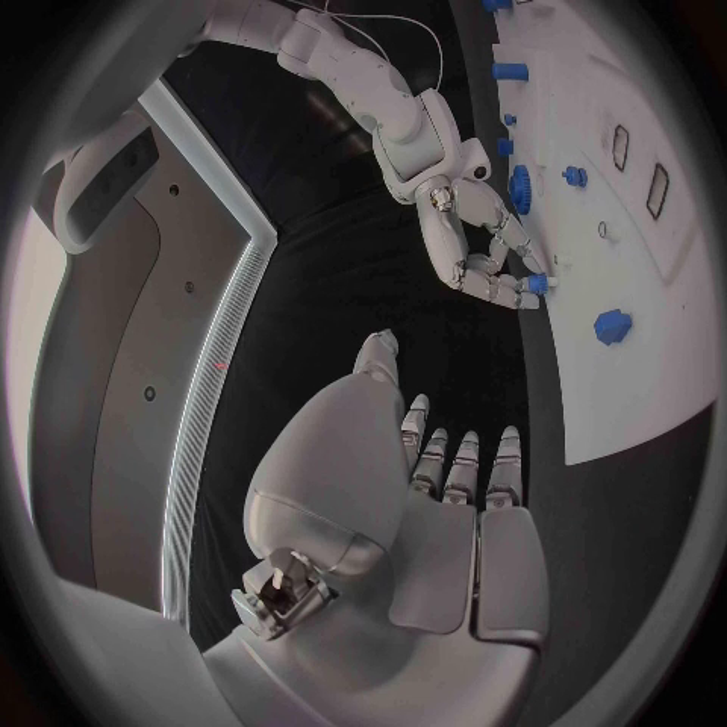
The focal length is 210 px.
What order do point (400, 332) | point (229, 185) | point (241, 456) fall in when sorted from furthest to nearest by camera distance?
point (229, 185) → point (241, 456) → point (400, 332)

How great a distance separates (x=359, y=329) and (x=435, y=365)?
0.332 metres

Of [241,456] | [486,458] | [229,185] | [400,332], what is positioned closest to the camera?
[486,458]

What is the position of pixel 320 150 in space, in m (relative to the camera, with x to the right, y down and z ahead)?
(-0.309, -1.140, 1.058)

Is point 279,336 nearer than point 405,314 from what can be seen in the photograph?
No

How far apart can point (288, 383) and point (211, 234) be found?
1.253 metres

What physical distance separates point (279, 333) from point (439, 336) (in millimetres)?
878

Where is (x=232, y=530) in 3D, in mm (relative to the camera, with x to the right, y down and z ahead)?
(-676, 663, 777)

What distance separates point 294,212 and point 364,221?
891 millimetres

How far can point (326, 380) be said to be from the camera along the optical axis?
2.611ft

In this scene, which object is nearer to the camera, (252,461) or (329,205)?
(252,461)

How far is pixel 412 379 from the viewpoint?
61.2 cm

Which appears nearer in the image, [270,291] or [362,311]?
[362,311]

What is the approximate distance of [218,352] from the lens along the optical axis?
128.0 centimetres

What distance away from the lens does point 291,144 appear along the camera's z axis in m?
1.038

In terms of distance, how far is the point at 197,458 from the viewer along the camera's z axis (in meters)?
1.069

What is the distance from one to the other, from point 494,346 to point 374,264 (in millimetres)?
597

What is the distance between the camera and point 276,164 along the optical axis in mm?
1178

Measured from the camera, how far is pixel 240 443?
0.958 m

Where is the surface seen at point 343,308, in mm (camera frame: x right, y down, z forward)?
(-107, -206, 897)

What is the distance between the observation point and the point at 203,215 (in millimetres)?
1115

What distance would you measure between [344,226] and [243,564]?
1.584 m

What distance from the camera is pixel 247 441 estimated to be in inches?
36.65
